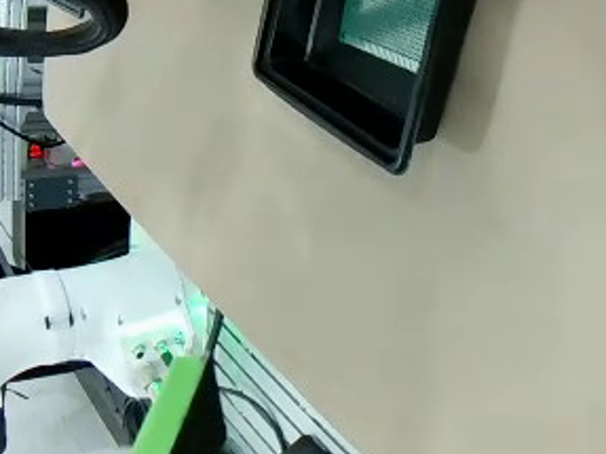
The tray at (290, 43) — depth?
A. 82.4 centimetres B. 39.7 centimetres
B

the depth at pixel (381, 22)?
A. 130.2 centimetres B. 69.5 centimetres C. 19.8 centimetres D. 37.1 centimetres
D

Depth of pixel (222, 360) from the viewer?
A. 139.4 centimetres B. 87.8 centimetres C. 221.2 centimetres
B

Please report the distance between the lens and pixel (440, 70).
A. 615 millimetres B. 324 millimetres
B

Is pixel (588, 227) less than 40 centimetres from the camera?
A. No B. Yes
B

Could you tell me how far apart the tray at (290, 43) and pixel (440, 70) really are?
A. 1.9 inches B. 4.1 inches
B

